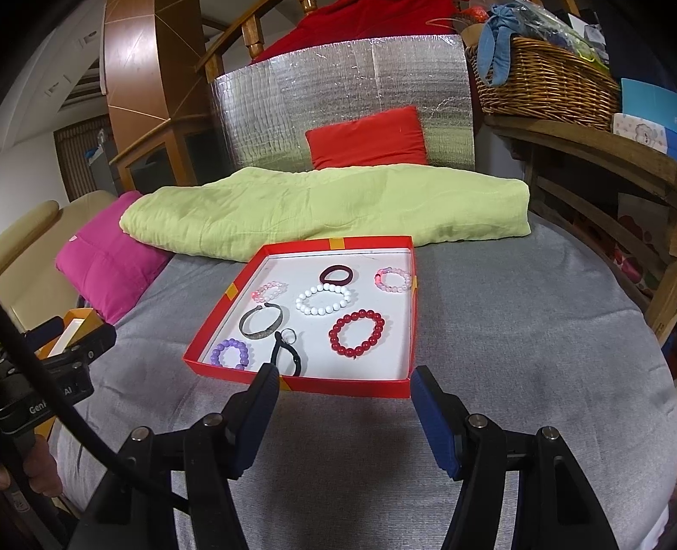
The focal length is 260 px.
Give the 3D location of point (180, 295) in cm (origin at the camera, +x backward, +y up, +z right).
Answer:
(-44.5, -3.4, -30.7)

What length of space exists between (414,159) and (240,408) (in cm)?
88.1

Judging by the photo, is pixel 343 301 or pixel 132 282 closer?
pixel 343 301

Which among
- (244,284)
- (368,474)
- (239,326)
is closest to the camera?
(368,474)

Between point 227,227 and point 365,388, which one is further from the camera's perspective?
point 227,227

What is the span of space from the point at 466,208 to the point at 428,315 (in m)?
0.221

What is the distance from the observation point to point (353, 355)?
0.260m

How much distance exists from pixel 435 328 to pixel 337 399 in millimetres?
135

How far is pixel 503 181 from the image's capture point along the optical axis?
0.405 m

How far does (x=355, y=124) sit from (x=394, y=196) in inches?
20.88

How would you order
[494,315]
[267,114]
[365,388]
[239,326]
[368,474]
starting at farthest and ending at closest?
1. [267,114]
2. [239,326]
3. [494,315]
4. [365,388]
5. [368,474]

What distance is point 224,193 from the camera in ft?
2.005

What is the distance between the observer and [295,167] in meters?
1.008

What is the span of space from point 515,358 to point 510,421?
76 mm

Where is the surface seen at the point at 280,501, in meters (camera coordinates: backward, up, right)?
(-0.148, -0.178, -0.048)

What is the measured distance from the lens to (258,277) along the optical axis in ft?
1.436

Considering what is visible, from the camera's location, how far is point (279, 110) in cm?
86.8

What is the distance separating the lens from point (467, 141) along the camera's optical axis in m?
0.795

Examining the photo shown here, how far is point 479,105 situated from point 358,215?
2.453 feet

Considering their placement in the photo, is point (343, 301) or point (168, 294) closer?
point (343, 301)

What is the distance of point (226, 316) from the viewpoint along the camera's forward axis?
359 mm

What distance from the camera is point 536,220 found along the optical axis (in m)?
0.446

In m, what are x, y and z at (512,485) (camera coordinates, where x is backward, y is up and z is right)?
(-0.119, -0.158, 0.135)
